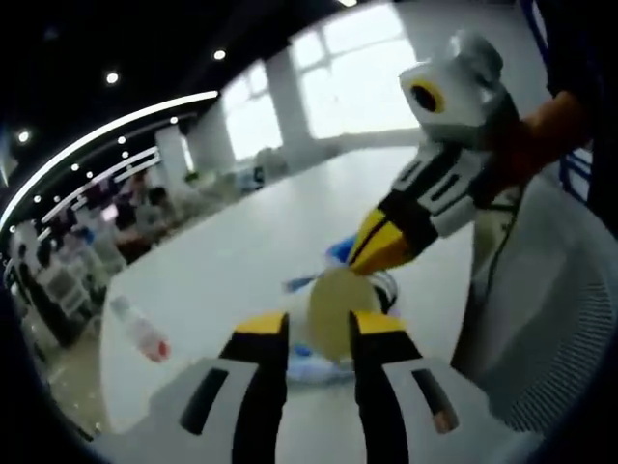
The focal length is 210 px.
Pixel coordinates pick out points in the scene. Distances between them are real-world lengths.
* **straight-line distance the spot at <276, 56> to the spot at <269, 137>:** 1.548m
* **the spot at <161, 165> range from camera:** 4.239m
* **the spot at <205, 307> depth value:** 0.384m
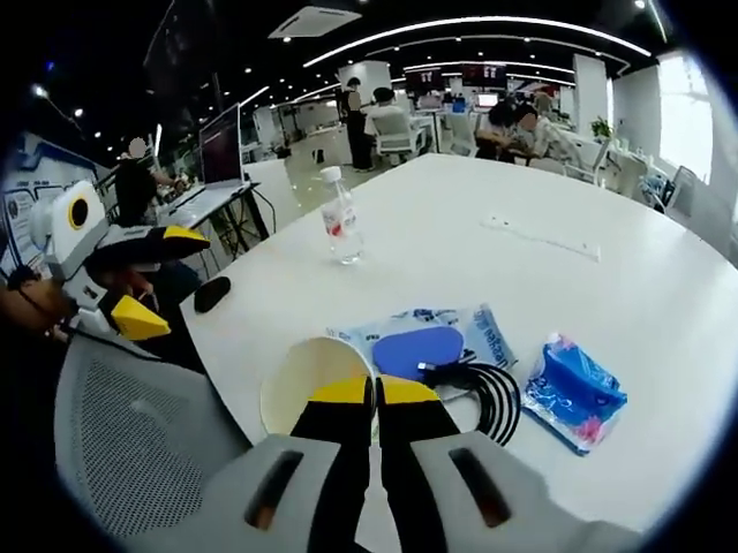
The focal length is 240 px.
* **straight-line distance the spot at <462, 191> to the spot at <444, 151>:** 3.014m
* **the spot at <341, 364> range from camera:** 0.139m
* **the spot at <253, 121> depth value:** 4.363m
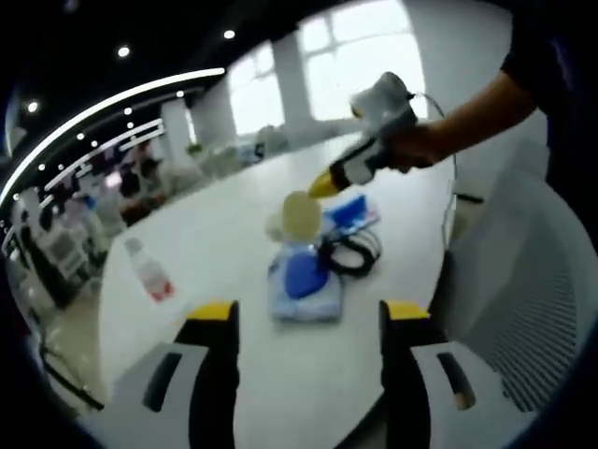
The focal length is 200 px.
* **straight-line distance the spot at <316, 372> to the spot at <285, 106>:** 3.654m
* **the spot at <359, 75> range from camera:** 2.056m
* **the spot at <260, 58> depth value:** 2.845m
